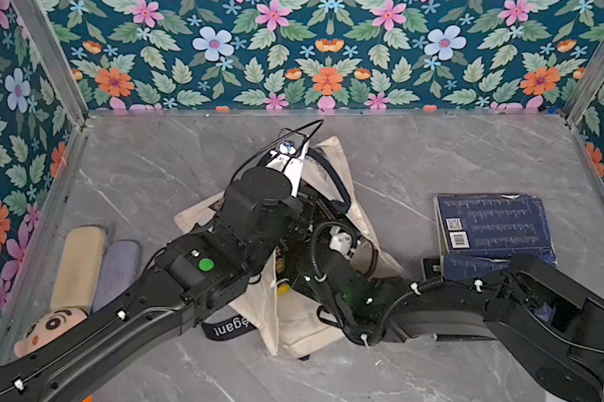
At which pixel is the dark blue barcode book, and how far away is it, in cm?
(502, 224), 97.2 cm
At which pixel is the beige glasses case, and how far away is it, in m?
(83, 254), 0.954 m
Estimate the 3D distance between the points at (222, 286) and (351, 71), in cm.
75.4
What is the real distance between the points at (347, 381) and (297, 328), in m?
0.119
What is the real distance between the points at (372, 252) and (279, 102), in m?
0.533
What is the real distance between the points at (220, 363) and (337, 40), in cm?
68.7
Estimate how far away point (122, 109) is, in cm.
125.9
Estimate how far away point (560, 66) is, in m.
1.169
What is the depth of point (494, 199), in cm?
101.1
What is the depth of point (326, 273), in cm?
70.2
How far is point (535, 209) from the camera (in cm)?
100.7
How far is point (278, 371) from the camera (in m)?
0.857
